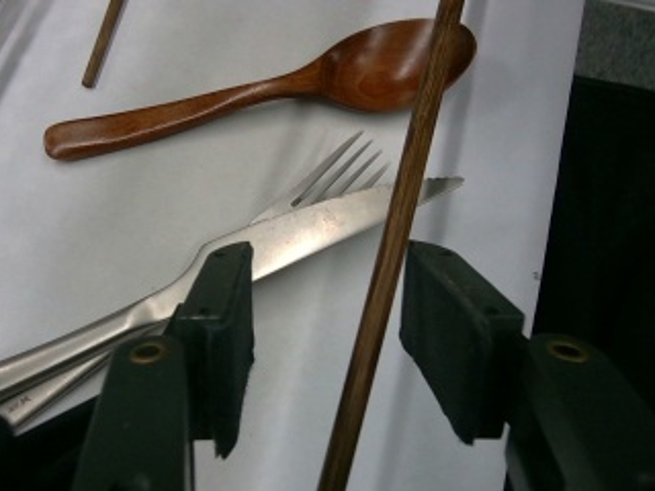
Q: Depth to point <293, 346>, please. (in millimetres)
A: 166 millimetres
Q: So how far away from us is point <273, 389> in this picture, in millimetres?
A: 161 millimetres
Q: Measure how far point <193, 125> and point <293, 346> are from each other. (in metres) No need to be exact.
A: 0.10 metres
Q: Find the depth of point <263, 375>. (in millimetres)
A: 162 millimetres
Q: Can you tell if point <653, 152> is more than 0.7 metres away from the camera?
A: no
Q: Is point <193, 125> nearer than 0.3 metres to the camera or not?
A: yes
